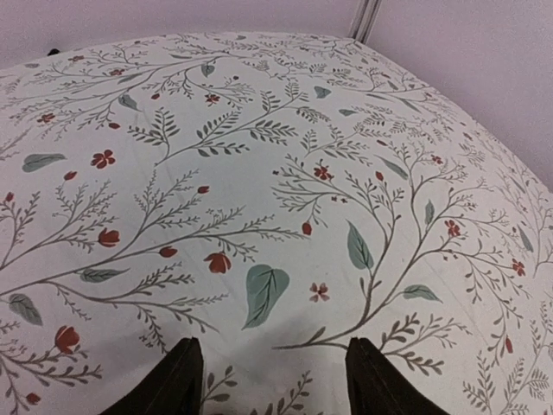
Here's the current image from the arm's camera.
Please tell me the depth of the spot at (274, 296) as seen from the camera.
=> about 12.8 cm
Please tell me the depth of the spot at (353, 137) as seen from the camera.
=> about 23.8 cm
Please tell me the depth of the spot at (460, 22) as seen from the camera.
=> about 38.2 cm
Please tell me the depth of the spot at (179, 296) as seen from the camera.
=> about 11.8 cm
